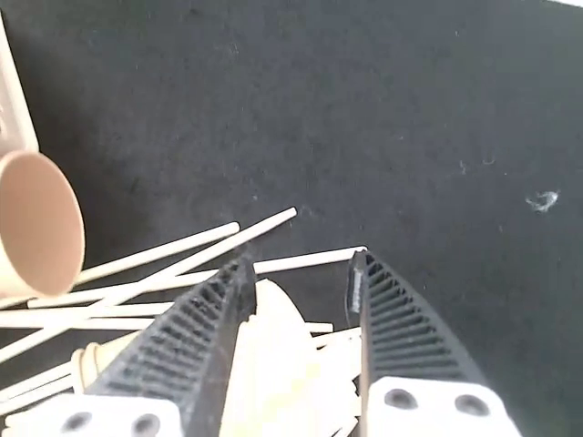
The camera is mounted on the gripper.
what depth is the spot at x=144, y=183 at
about 27.8 cm
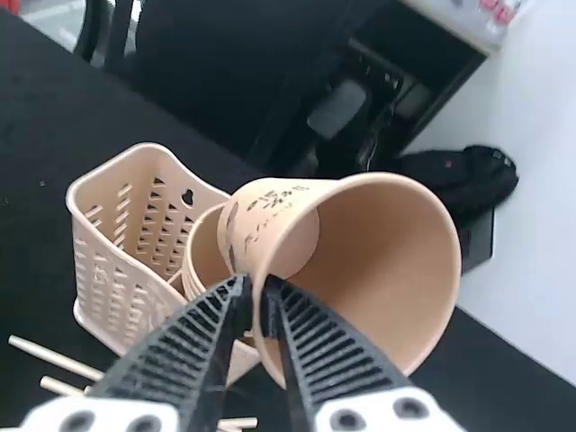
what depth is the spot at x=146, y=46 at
about 65.9 cm
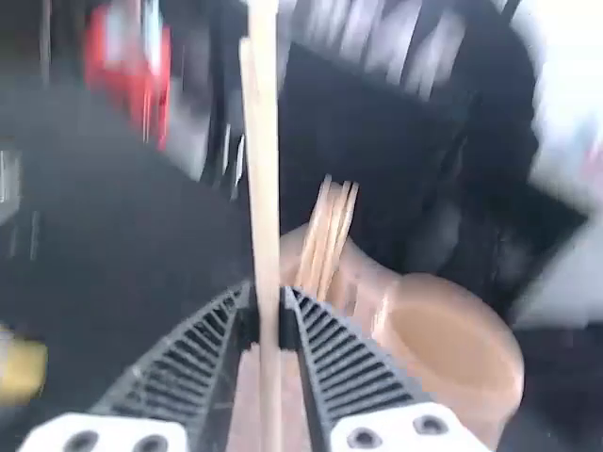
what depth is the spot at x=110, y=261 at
about 38.9 cm
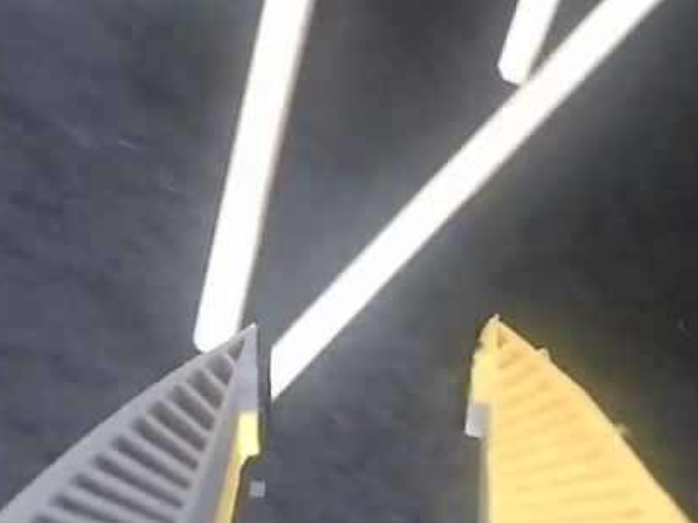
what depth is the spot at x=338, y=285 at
about 15.8 cm
